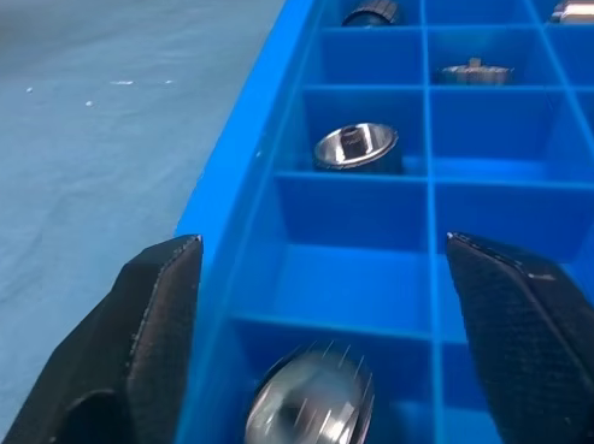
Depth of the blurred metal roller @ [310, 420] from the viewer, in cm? 10.5
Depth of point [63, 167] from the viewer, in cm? 23.5
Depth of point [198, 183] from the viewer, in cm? 13.4
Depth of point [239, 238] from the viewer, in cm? 13.0
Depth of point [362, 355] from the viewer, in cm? 11.9
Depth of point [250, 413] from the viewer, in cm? 11.1
